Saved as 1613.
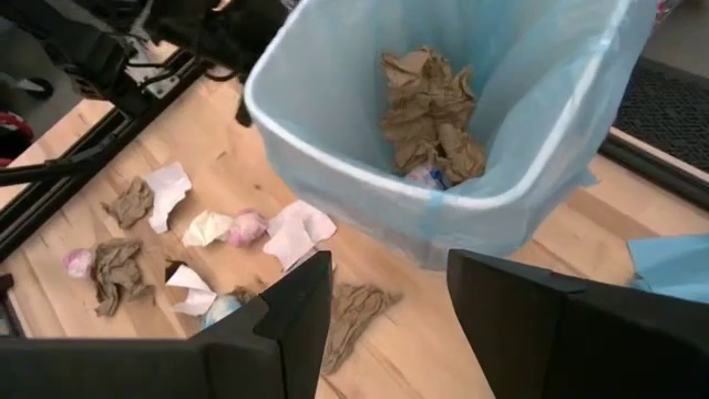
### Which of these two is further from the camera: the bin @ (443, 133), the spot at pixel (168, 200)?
the spot at pixel (168, 200)

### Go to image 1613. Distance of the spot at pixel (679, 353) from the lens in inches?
1.5 in

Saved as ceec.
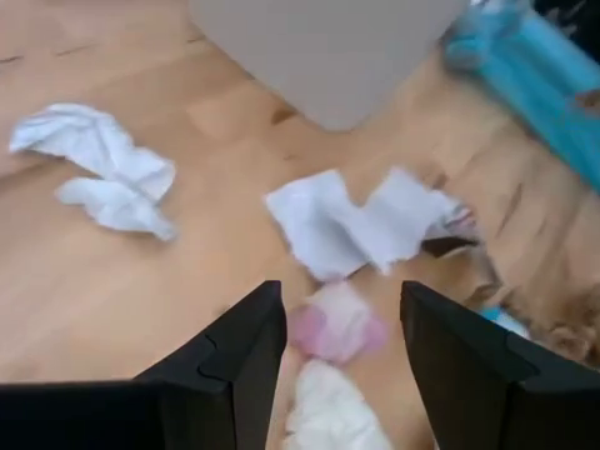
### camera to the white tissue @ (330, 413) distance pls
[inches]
8.9 in

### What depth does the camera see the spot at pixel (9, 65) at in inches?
10.5 in

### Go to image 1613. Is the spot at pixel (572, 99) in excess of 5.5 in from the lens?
yep

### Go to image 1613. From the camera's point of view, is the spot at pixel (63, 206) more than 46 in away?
nope

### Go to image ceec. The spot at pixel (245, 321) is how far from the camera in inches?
3.1 in

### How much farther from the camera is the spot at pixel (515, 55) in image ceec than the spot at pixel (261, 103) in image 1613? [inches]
9.8 in

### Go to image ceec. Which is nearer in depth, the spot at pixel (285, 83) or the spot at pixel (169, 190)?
the spot at pixel (169, 190)

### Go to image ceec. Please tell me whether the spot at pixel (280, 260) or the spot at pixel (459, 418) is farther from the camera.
the spot at pixel (280, 260)

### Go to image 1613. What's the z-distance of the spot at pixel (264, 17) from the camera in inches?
15.5 in

